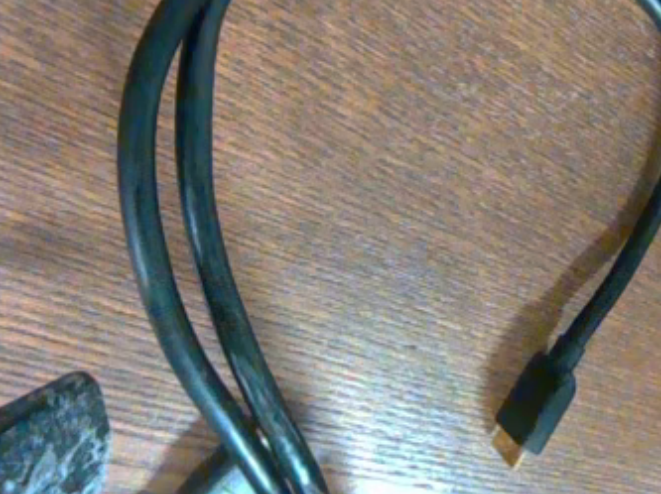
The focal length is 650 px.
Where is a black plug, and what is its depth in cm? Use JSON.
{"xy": [542, 391], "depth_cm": 16.5}
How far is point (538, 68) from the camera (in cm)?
15.7
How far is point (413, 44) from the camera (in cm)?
14.5
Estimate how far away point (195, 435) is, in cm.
14.4
